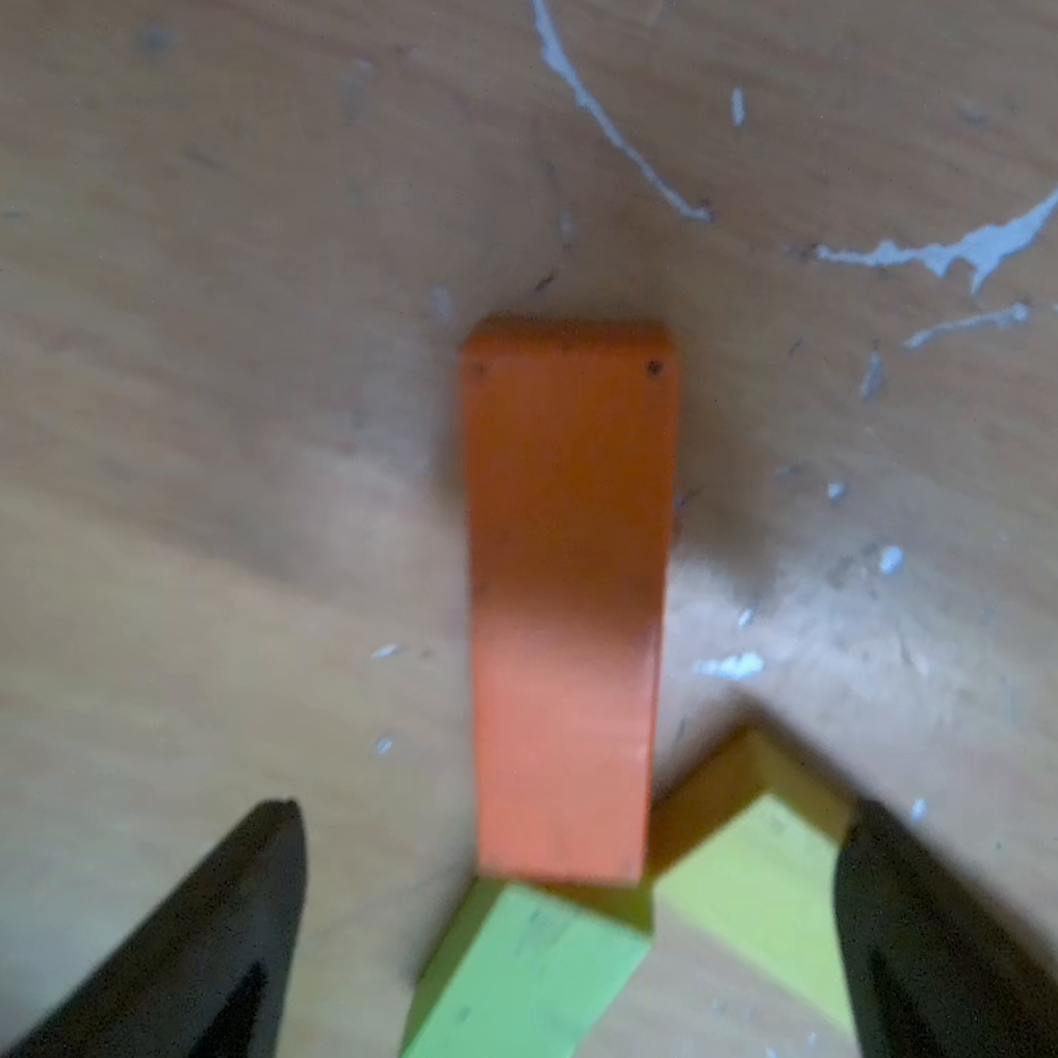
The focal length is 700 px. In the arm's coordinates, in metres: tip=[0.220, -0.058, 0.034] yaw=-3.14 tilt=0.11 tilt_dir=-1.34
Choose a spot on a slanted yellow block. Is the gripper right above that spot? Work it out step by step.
Slanted yellow block: at (753, 858)
Going straight down, the gripper lands at: (556, 751)
Offset right in the picture ≈ 0.034 m
Offset up in the picture ≈ -0.025 m
Picture right, in the arm's axes = (cos(yaw), sin(yaw)) = (cos(-3.14), sin(-3.14)) = (-1.000, -0.002)
Picture up, in the arm's axes = (-sin(yaw), cos(yaw)) = (0.002, -1.000)
Move = offset right * picture right + offset up * picture up = 0.034 * (-1.000, -0.002) + (-0.025) * (0.002, -1.000) = (-0.034, 0.025) m
Target = tip + move = (0.220, -0.058) + (-0.034, 0.025) = (0.186, -0.033) m
Distance to move = sqrt((-0.034)^2 + 0.025^2) = 0.042 m
Lined up (within 0.02 m)? 0.042 >= 0.02, so no
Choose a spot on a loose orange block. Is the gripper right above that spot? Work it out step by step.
Loose orange block: at (563, 590)
Going straight down, the gripper lands at: (556, 751)
Offset right in the picture ≈ 0.001 m
Offset up in the picture ≈ 0.027 m
Picture right, in the arm's axes = (cos(yaw), sin(yaw)) = (cos(-3.14), sin(-3.14)) = (-1.000, -0.002)
Picture up, in the arm's axes = (-sin(yaw), cos(yaw)) = (0.002, -1.000)
Move = offset right * picture right + offset up * picture up = 0.001 * (-1.000, -0.002) + 0.027 * (0.002, -1.000) = (-0.001, -0.027) m
Target = tip + move = (0.220, -0.058) + (-0.001, -0.027) = (0.219, -0.085) m
Distance to move = sqrt((-0.001)^2 + (-0.027)^2) = 0.027 m
Lined up (within 0.02 m)? 0.027 >= 0.02, so no
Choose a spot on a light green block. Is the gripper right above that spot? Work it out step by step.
Light green block: at (523, 973)
Going straight down, the gripper lands at: (556, 751)
Offset right in the picture ≈ -0.006 m
Offset up in the picture ≈ -0.052 m
Picture right, in the arm's axes = (cos(yaw), sin(yaw)) = (cos(-3.14), sin(-3.14)) = (-1.000, -0.002)
Picture up, in the arm's axes = (-sin(yaw), cos(yaw)) = (0.002, -1.000)
Move = offset right * picture right + offset up * picture up = -0.006 * (-1.000, -0.002) + (-0.052) * (0.002, -1.000) = (0.006, 0.052) m
Target = tip + move = (0.220, -0.058) + (0.006, 0.052) = (0.226, -0.006) m
Distance to move = sqrt(0.006^2 + 0.052^2) = 0.052 m
Lined up (within 0.02 m)? 0.052 >= 0.02, so no
